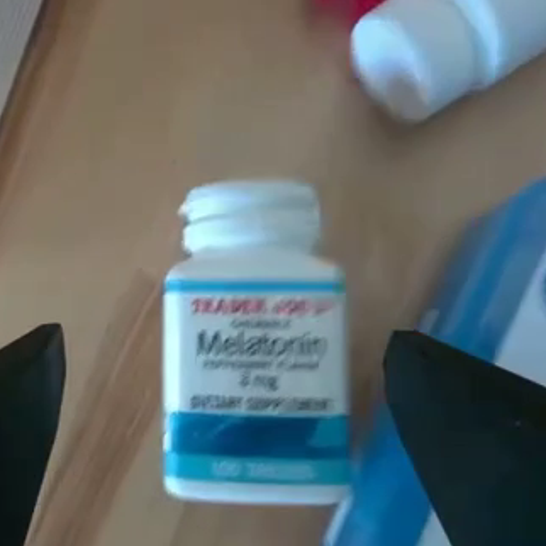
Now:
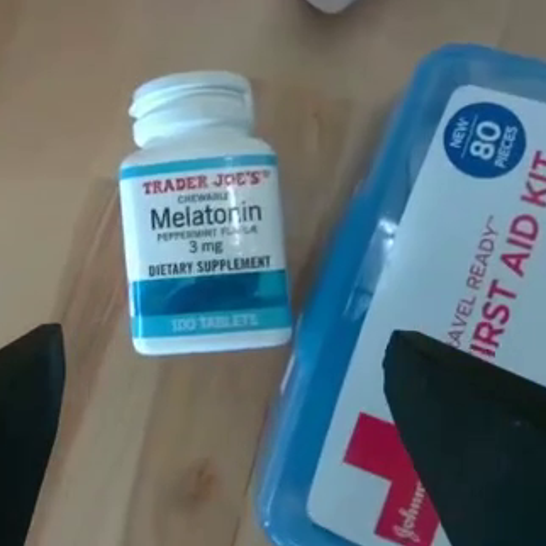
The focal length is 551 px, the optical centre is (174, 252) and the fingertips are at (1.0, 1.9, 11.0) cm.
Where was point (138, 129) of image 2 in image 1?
[189, 234]
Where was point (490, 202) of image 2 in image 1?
out of view
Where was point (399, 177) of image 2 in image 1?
[489, 323]
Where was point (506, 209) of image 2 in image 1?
out of view
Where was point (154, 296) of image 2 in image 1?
[194, 432]
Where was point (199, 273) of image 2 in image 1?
[248, 412]
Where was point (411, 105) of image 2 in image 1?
[504, 243]
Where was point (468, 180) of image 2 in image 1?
out of view
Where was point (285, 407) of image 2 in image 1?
out of view
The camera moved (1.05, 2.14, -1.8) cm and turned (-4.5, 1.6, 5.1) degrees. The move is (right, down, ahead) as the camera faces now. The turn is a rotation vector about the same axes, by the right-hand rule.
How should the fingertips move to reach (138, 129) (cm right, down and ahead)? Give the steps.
In image 1: (189, 234)
Lens distortion: small
Corrected for the turn = (189, 234) rotated by (4.5, -1.6, -5.1) degrees = (170, 190)
Disparity in y = 190 − 129 = 61 px
Pixels from centre = 190 − 252 = -62 px
Depth = (focal length × move down − pixels from centre × move ahead) / disparity = (551 × 2.14 − (-62) × (-1.8)) / 61 = (1179.14 − 111.6) / 61 = 1067.54 / 61 = 17.5 cm
Right of the camera = (x − centre x) × depth / focal length = (138 − 174) × 17.5 / 551 = -1.1 cm
Down from the camera = (y − centre y) × depth / focal length = (129 − 252) × 17.5 / 551 = -3.9 cm
Offset = (right, down, depth) − fingertips = (-1.1, -3.9, 17.5) − (1.0, 1.9, 11.0) = (-2.1, -5.8, 6.5) cm
Between the fingers? no
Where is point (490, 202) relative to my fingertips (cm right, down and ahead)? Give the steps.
In image 1: out of view, so can't triangulate
Estimated depth ≈ 14.8 cm
Right of the camera = (x − centre x) × depth / focal length = (490 − 174) × 14.8 / 551 = 8.5 cm
Down from the camera = (y − centre y) × depth / focal length = (202 − 252) × 14.8 / 551 = -1.3 cm
Offset = (right, down, depth) − fingertips = (8.5, -1.3, 14.8) − (1.0, 1.9, 11.0) = (7.5, -3.2, 3.8) cm
Between the fingers? no
